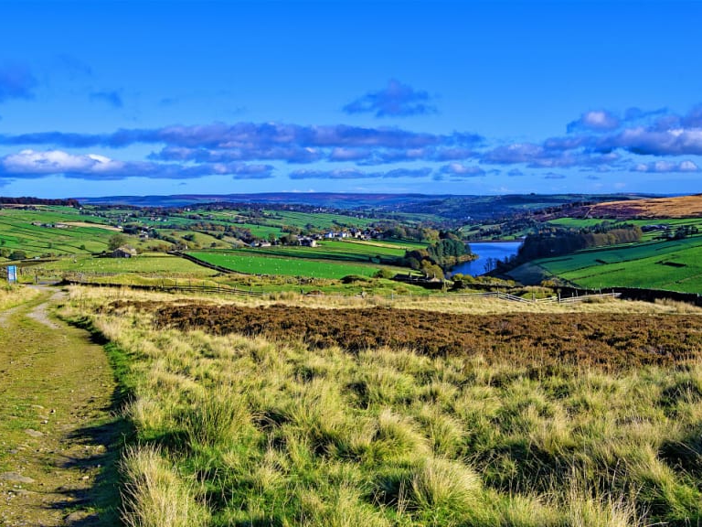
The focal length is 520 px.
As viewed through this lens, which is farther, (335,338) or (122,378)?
(335,338)

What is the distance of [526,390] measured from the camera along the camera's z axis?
9.55 m

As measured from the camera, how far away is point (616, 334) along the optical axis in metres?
18.4

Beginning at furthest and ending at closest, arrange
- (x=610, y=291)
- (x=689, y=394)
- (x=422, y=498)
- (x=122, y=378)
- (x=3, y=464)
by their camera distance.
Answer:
(x=610, y=291) → (x=122, y=378) → (x=689, y=394) → (x=3, y=464) → (x=422, y=498)

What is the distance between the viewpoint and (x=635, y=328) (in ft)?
70.7

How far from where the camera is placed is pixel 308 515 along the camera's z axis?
4614 mm

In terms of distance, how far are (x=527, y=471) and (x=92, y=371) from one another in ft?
34.9

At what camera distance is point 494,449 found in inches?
261

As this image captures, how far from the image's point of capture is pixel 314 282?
70594mm

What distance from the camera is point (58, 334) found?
63.4 ft

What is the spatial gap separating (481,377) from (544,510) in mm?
6080

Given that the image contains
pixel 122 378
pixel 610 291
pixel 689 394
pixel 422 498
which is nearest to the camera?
pixel 422 498

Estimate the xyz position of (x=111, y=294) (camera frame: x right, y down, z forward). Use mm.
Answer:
(-18845, 2424, 40600)

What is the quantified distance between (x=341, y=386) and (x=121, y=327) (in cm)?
1313

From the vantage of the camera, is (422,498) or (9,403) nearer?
(422,498)

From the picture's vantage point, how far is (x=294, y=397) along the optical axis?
8.62 m

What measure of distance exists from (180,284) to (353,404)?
5305cm

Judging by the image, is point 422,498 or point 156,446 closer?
point 422,498

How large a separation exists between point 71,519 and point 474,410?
18.6ft

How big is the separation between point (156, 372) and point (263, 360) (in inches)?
107

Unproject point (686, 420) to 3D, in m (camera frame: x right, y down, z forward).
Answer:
(4.57, 2.14, 7.09)

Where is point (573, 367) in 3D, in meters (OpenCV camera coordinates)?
(4.83, 2.26, 11.28)

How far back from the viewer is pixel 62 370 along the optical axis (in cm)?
1277
